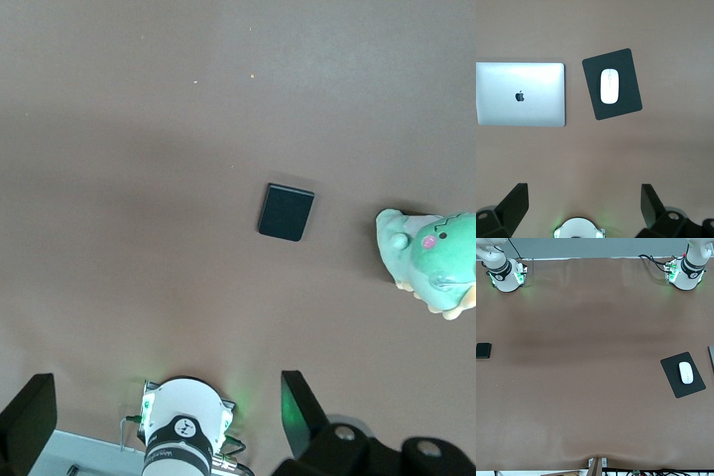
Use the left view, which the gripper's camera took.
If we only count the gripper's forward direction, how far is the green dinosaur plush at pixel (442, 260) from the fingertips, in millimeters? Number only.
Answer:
289
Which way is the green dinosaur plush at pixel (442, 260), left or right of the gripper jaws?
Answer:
right
